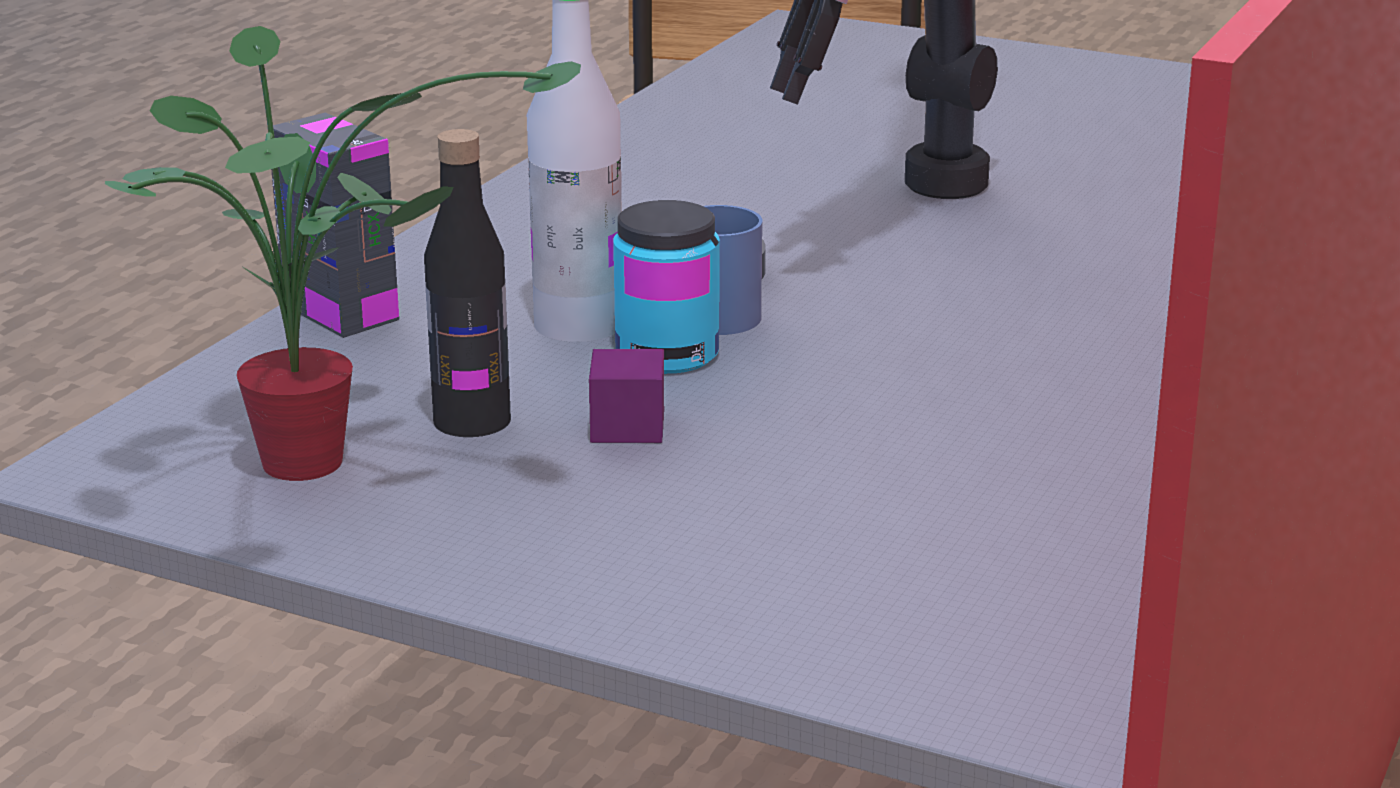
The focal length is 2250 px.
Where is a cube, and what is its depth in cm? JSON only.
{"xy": [626, 396], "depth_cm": 168.4}
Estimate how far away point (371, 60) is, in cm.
493.8
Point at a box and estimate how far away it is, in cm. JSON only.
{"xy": [362, 240], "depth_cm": 186.0}
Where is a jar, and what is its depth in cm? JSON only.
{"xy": [667, 282], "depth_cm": 177.5}
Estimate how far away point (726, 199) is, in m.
2.180
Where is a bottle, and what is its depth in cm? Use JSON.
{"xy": [466, 300], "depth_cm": 166.3}
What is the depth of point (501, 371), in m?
1.703
